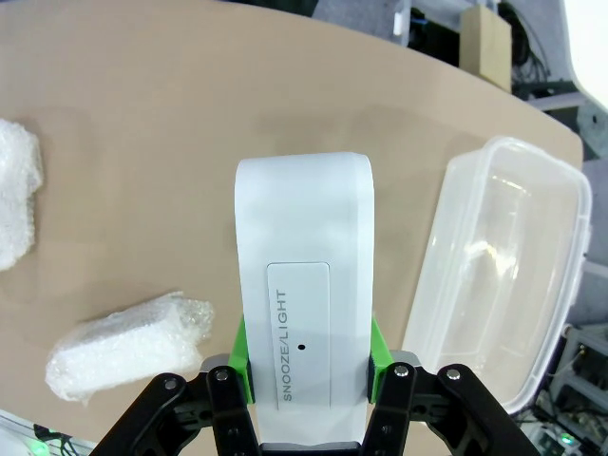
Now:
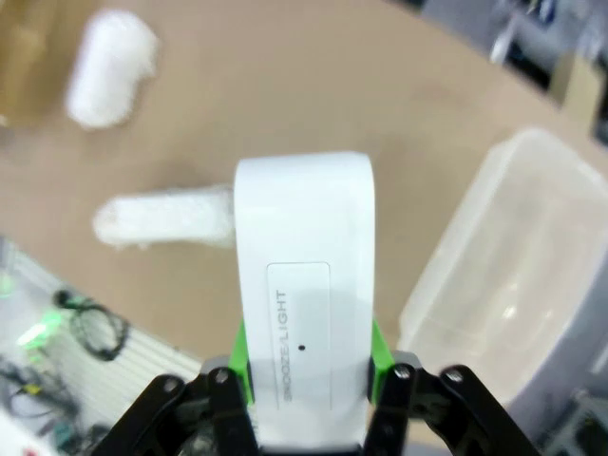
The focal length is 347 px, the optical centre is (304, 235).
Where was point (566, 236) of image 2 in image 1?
[542, 225]
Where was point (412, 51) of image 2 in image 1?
[338, 73]
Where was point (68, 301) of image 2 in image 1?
[51, 431]
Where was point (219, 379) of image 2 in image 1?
on the gripper
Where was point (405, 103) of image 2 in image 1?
[343, 138]
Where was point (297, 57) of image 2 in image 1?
[203, 117]
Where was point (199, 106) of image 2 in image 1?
[106, 210]
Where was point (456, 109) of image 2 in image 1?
[402, 128]
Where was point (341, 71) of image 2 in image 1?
[260, 121]
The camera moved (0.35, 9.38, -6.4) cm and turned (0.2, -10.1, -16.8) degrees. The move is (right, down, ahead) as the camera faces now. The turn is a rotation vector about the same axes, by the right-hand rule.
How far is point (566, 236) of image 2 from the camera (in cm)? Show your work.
In image 1: (542, 225)
Lens distortion: too large to triangulate
Estimated depth: about 40.7 cm
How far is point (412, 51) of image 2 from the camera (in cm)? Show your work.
In image 1: (338, 73)
Lens distortion: too large to triangulate
Estimated depth: about 40.0 cm
